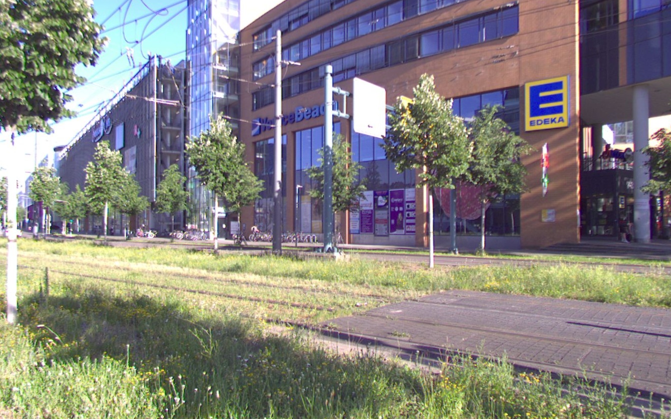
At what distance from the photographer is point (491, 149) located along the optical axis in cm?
2641

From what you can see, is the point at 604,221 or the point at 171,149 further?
the point at 171,149

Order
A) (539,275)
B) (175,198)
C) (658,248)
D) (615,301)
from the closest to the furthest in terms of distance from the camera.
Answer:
(615,301) → (539,275) → (658,248) → (175,198)

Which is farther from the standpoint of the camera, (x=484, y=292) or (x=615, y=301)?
(x=484, y=292)

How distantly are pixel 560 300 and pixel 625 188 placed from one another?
27.7m

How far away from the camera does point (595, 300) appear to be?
36.5 feet

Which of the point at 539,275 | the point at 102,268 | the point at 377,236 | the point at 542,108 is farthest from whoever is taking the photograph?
the point at 377,236

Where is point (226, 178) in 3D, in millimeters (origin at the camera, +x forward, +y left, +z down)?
(22814, 5062, -1396)

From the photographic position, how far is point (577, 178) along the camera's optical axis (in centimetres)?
3069

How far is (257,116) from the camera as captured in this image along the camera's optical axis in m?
52.8

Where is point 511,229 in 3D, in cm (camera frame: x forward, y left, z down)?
(3771, -1298, 146)

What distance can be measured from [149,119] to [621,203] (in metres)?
57.8

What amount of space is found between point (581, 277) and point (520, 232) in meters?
20.1

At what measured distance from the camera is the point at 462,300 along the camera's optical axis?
11143 mm

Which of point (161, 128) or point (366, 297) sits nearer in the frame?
point (366, 297)

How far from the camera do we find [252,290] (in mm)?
12827

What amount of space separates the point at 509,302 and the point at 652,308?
101 inches

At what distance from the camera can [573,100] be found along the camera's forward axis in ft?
101

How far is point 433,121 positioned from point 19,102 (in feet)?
38.4

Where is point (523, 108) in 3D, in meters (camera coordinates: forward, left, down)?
(32.47, -11.91, -6.24)

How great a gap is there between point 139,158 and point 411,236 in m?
47.0

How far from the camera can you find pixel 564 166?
102 feet

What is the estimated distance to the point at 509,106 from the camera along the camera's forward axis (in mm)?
33582
